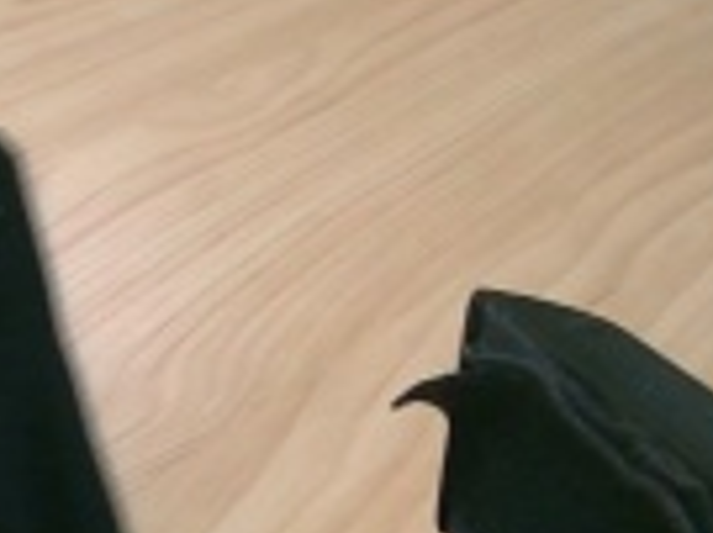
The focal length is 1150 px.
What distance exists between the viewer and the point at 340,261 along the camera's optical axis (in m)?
0.365

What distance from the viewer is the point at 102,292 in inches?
12.68

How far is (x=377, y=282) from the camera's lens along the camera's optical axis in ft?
1.202

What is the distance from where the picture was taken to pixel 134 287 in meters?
0.328

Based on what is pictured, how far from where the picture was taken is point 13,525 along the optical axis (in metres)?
0.255

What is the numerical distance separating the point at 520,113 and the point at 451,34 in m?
0.040

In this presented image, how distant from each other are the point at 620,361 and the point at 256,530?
8.47 inches

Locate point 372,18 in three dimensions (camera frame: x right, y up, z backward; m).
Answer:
(0.002, 0.088, -0.440)

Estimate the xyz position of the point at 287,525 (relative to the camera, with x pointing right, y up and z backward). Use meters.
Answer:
(-0.018, -0.068, -0.304)

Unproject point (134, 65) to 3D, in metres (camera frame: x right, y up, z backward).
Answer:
(-0.073, 0.066, -0.380)

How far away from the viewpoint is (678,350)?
1.318ft

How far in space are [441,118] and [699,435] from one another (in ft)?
1.123

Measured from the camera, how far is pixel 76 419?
280 millimetres

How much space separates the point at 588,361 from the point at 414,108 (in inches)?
12.97

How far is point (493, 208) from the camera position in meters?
0.407

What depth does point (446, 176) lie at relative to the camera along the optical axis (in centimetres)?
40.6

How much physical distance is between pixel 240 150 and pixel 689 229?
6.37 inches

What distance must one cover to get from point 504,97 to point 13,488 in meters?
0.249
